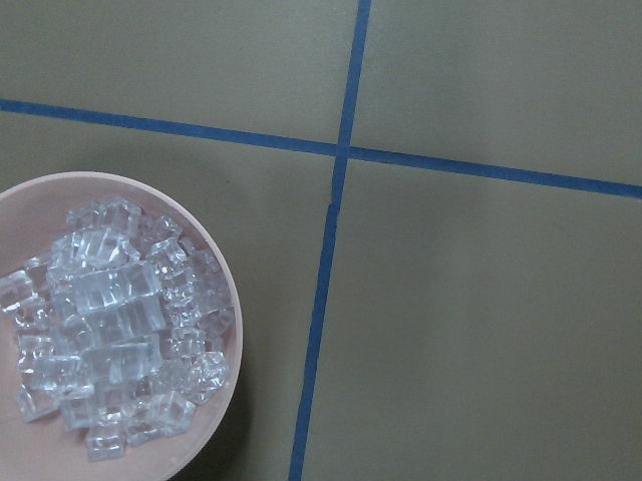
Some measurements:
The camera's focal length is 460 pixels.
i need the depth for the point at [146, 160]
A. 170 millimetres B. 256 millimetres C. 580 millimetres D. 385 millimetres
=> D.
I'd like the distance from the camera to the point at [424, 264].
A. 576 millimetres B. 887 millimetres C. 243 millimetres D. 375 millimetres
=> D.
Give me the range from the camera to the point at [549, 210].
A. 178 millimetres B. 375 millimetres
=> B.
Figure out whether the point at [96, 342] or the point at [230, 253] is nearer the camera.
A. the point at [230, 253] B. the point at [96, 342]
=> B.
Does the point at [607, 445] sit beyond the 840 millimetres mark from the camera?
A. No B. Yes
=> A.
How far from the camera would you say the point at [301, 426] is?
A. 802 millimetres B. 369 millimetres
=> B.
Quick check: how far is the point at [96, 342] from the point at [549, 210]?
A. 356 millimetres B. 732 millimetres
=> A.
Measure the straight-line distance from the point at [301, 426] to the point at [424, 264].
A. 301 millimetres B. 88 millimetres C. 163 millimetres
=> C.
